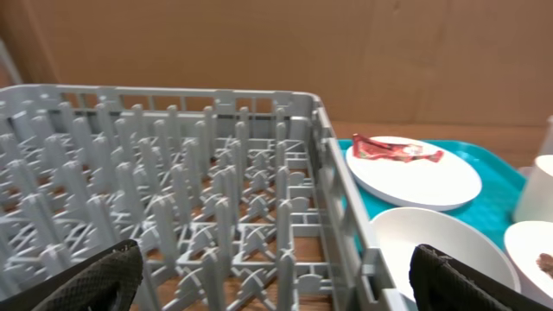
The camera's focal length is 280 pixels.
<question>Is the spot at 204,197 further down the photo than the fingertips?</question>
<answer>no</answer>
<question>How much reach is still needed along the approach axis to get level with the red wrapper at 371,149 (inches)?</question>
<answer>13.5 in</answer>
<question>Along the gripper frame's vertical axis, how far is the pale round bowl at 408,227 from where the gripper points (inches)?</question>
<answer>5.1 in down</answer>
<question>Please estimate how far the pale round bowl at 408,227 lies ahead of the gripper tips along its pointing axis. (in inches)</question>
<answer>6.5 in</answer>
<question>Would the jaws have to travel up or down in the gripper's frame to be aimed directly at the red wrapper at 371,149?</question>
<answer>down</answer>
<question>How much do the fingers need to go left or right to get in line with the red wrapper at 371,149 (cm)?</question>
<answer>15.2 cm right</answer>
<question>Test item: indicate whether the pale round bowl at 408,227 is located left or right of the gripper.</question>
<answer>right</answer>
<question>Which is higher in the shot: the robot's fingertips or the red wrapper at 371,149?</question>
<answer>the red wrapper at 371,149</answer>
